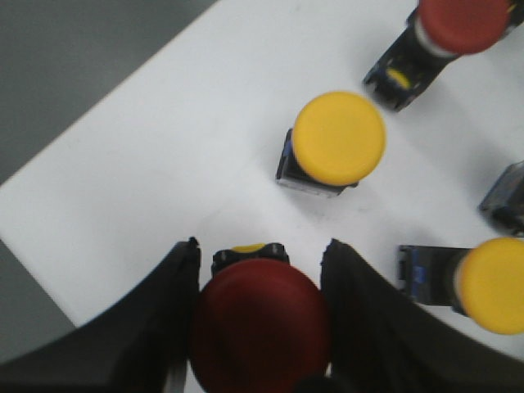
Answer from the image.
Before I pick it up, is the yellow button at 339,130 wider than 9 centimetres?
Nope.
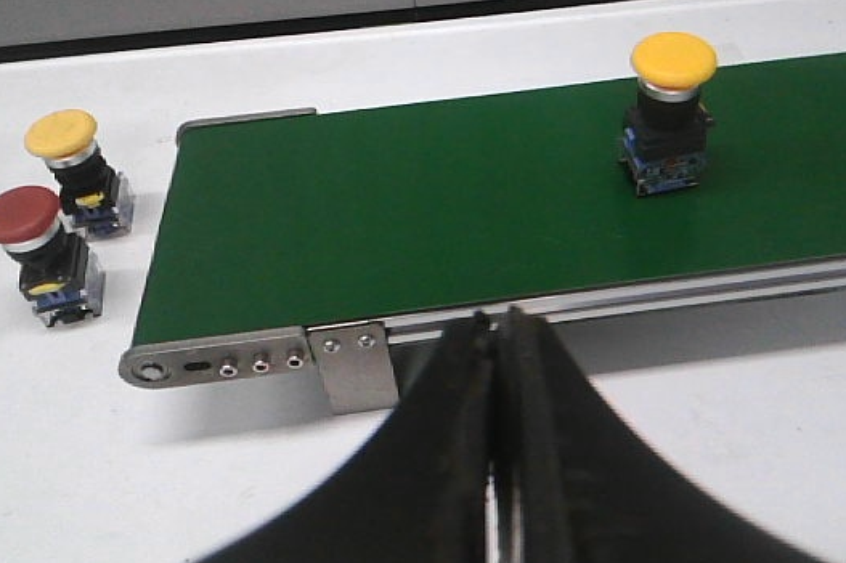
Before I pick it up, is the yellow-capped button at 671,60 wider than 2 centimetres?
Yep.
